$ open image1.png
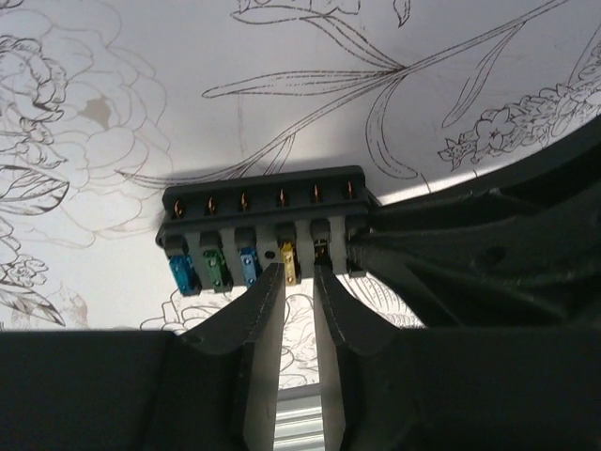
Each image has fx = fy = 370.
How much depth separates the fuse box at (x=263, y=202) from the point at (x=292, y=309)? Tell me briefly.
6.5 cm.
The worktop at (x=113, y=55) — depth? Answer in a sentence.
It's roughly 14.1 cm from the lens.
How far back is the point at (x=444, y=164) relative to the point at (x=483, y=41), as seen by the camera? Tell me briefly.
Approximately 3.1 cm.
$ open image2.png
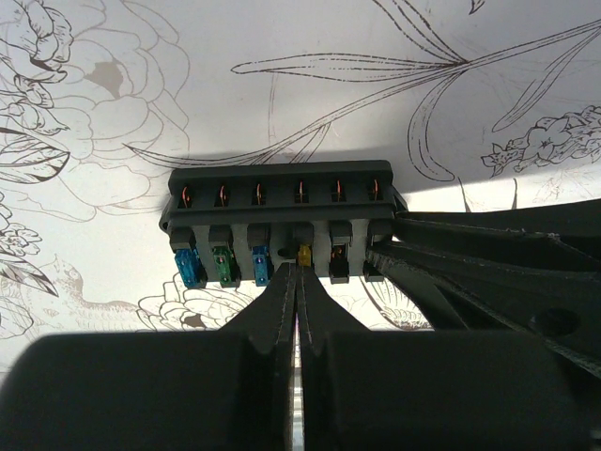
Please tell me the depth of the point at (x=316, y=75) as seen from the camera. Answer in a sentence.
It's roughly 13.2 cm from the lens.
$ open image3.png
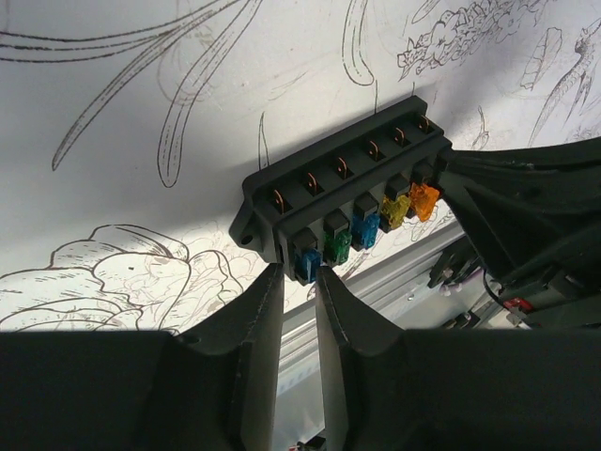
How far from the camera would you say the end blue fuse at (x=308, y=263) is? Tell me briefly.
13.9 cm or so.
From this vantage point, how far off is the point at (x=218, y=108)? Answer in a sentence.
The depth is 11.3 cm.
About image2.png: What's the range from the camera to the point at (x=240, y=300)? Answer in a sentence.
I'd estimate 22.2 cm.
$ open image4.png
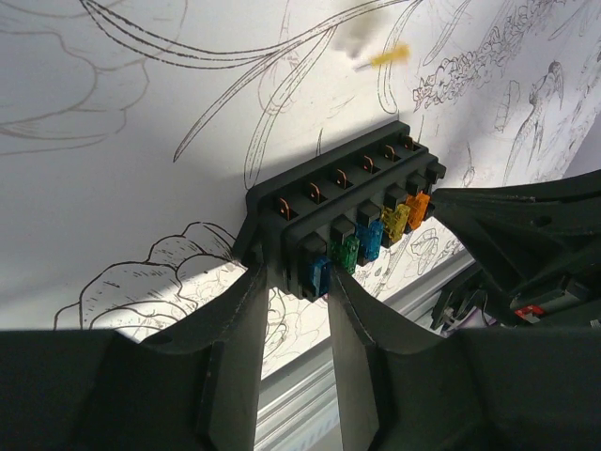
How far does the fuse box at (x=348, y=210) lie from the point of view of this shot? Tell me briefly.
Roughly 14.6 cm.
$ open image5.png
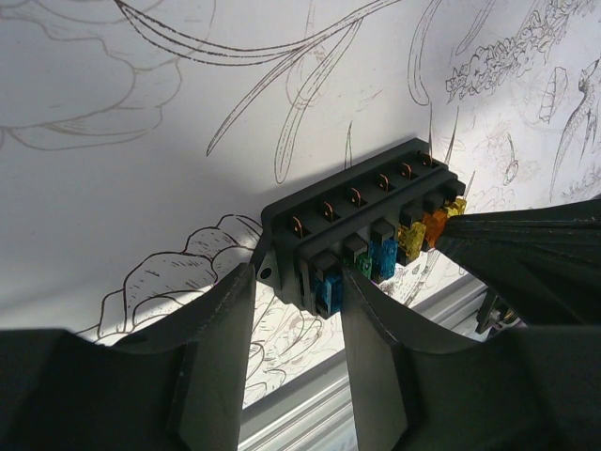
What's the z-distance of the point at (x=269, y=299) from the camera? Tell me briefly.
Close to 17.5 cm.
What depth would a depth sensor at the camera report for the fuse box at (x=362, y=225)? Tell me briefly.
14.5 cm.
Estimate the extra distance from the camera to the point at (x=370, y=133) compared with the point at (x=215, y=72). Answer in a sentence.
The point at (x=370, y=133) sits 5.4 cm further back.
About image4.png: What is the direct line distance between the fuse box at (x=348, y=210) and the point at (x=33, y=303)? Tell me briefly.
Approximately 10.9 cm.
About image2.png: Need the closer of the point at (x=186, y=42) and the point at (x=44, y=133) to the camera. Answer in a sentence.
That would be the point at (x=186, y=42).
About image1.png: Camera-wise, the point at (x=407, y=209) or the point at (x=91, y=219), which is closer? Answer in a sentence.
The closer one is the point at (x=407, y=209).
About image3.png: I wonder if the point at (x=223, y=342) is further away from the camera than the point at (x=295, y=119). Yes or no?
no
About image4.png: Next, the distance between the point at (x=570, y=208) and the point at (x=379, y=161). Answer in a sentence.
It comes to 10.2 cm.
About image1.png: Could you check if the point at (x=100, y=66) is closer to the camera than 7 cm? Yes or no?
no
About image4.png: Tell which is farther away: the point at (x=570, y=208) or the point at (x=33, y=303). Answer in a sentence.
It would be the point at (x=570, y=208).
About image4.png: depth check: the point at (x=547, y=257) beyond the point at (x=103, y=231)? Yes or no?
yes
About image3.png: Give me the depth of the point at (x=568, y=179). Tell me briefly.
About 13.7 cm from the camera.
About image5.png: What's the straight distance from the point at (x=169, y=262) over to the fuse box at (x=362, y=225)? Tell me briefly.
About 7.3 cm.
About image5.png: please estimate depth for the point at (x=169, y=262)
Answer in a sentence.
The point at (x=169, y=262) sits about 13.1 cm away.
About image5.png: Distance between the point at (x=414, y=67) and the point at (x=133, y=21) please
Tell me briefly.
Around 11.6 cm, point to point.
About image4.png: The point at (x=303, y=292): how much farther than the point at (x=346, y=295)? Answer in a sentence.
The point at (x=303, y=292) is farther by 4.9 cm.
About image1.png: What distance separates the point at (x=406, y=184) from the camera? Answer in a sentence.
The camera is 18.1 cm from the point at (x=406, y=184).
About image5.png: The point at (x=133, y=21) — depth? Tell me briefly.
Roughly 9.1 cm.
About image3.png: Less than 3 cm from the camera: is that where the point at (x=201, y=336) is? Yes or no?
no
